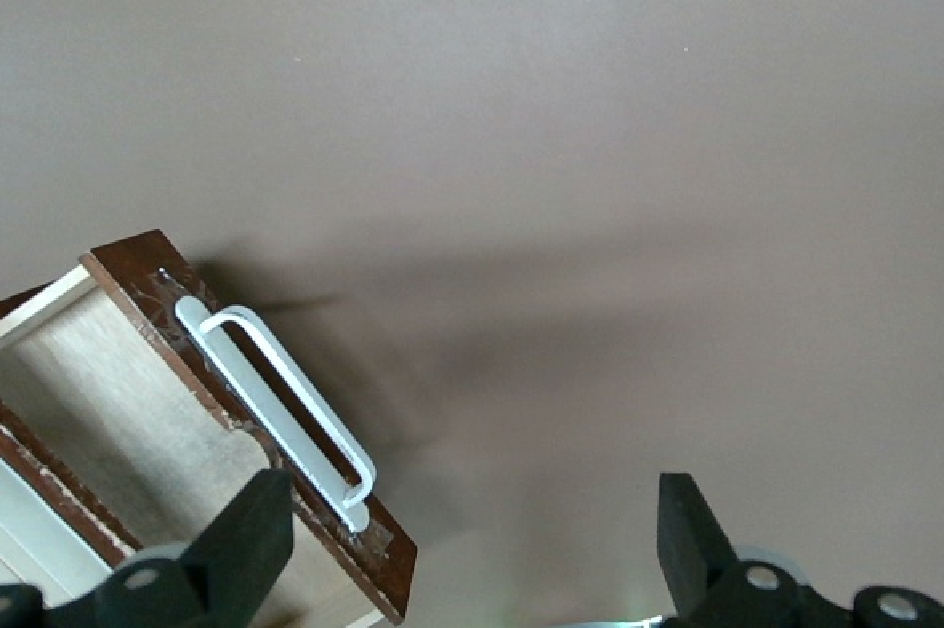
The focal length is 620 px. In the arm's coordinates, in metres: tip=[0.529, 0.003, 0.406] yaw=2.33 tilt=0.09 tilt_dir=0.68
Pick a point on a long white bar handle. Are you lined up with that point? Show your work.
Long white bar handle: at (346, 499)
Where the gripper would land: (504, 197)
Offset right in the image ≈ -0.112 m
Offset up in the image ≈ -0.188 m
Image right, in the arm's axes = (cos(yaw), sin(yaw)) = (cos(2.33), sin(2.33)) = (-0.688, 0.725)
Image up, in the arm's axes = (-sin(yaw), cos(yaw)) = (-0.725, -0.688)
Move = offset right · image right + offset up · image up = -0.112 · (-0.688, 0.725) + (-0.188) · (-0.725, -0.688) = (0.213, 0.048) m
New position = tip + move = (0.529, 0.003) + (0.213, 0.048) = (0.742, 0.051) m
Length of the move = √(0.213² + 0.048²) = 0.218 m
Lined up (within 0.02 m)? 0.218 ≥ 0.02, so no
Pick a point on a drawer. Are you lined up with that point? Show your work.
Drawer: at (130, 436)
Where the gripper would land: (504, 197)
Offset right in the image ≈ -0.282 m
Offset up in the image ≈ -0.157 m
Image right, in the arm's axes = (cos(yaw), sin(yaw)) = (cos(2.33), sin(2.33)) = (-0.688, 0.725)
Image up, in the arm's axes = (-sin(yaw), cos(yaw)) = (-0.725, -0.688)
Move = offset right · image right + offset up · image up = -0.282 · (-0.688, 0.725) + (-0.157) · (-0.725, -0.688) = (0.308, -0.096) m
New position = tip + move = (0.529, 0.003) + (0.308, -0.096) = (0.837, -0.093) m
Length of the move = √(0.308² + (-0.096)²) = 0.323 m
Lined up (within 0.02 m)? 0.323 ≥ 0.02, so no
